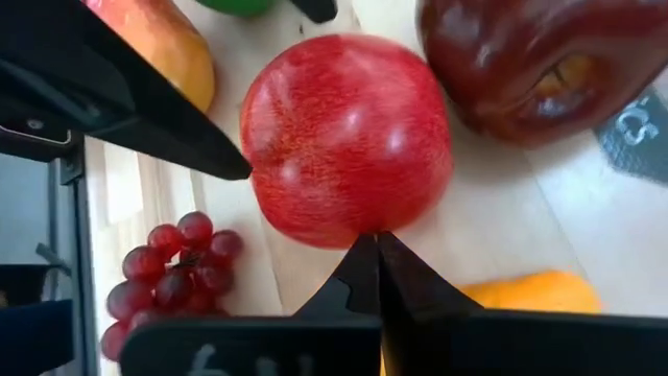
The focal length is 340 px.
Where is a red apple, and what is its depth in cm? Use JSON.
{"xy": [349, 136], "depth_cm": 10.0}
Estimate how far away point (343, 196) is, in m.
0.10
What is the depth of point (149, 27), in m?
0.18
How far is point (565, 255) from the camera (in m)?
0.13
